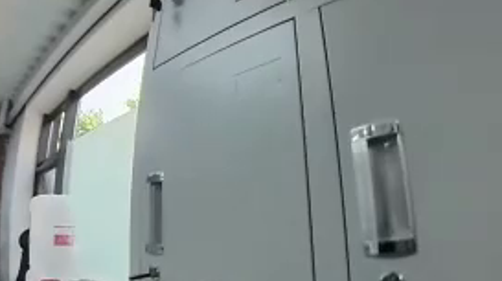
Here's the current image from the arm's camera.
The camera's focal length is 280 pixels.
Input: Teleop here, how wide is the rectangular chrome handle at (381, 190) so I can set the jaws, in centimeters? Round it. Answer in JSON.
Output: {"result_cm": 4}
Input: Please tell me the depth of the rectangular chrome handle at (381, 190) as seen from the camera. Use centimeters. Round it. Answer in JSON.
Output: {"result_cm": 22}
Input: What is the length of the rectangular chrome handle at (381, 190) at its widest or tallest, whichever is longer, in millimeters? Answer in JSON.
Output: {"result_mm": 109}
